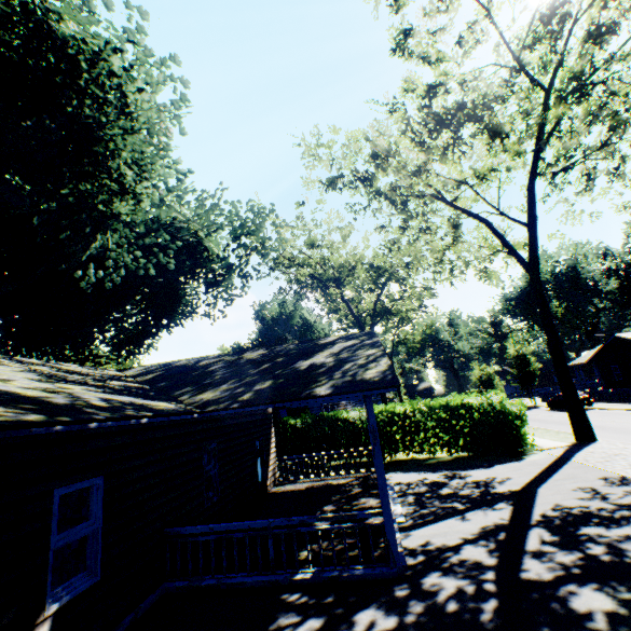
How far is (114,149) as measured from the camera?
13638 millimetres

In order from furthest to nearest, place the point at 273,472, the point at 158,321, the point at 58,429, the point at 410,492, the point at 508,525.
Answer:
1. the point at 158,321
2. the point at 273,472
3. the point at 410,492
4. the point at 508,525
5. the point at 58,429

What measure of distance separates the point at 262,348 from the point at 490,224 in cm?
1636

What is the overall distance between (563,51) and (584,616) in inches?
835

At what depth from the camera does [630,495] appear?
9.81 meters

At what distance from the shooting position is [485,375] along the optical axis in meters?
29.9

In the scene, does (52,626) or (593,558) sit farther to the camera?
(593,558)

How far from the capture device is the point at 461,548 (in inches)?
309

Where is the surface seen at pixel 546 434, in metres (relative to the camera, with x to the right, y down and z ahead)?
(13.64, 7.01, 21.14)

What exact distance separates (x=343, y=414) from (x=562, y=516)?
1200 cm

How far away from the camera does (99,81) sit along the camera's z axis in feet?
41.1

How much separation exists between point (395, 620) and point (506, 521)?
4962 mm

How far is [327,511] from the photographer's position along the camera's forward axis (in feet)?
37.1

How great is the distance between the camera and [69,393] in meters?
6.00

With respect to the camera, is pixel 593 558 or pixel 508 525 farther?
pixel 508 525

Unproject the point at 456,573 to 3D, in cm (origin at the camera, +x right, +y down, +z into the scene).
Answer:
(269, 493, 684)

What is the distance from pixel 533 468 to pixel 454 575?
30.6 feet

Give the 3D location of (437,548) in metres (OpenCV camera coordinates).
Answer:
(2.72, 5.22, 8.00)

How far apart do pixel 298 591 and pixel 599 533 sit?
21.6ft

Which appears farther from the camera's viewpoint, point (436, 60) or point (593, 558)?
point (436, 60)

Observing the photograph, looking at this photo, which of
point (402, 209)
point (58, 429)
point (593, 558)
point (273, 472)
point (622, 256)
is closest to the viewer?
point (58, 429)

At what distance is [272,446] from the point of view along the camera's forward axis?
17060 mm

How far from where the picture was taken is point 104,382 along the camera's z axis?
8.82 m
